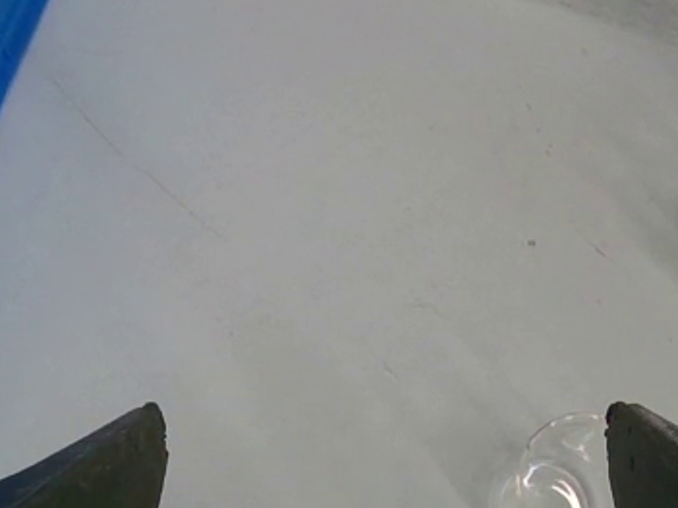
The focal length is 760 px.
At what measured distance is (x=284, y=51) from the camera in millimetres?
452

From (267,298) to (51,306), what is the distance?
106 mm

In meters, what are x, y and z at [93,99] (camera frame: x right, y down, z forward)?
(-0.134, -0.083, 0.437)

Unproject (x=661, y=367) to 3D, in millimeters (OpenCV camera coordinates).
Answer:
(162, 57, 364)

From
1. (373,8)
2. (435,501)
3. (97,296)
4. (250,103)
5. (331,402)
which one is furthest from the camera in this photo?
(373,8)

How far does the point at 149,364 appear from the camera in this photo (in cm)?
36.8

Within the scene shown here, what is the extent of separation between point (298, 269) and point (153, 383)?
0.298 feet

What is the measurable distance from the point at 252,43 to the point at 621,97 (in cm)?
21.5

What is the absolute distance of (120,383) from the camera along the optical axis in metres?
0.363

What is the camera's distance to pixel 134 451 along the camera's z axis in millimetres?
132

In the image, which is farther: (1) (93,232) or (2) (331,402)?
(1) (93,232)

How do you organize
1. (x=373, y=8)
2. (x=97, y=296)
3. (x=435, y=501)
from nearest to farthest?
(x=435, y=501)
(x=97, y=296)
(x=373, y=8)

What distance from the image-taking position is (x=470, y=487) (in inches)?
13.35

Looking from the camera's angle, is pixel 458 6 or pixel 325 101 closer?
pixel 325 101

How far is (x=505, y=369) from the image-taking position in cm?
36.5

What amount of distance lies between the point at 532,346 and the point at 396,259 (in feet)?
0.269

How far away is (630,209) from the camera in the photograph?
1.329ft

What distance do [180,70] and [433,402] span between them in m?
0.236

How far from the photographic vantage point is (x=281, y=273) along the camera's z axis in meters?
0.389

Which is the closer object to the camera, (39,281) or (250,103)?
(39,281)

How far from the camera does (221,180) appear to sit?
0.413 metres

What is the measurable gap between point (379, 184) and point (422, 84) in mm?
71

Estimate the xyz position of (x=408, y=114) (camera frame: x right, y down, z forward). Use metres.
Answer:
(0.040, -0.077, 0.432)
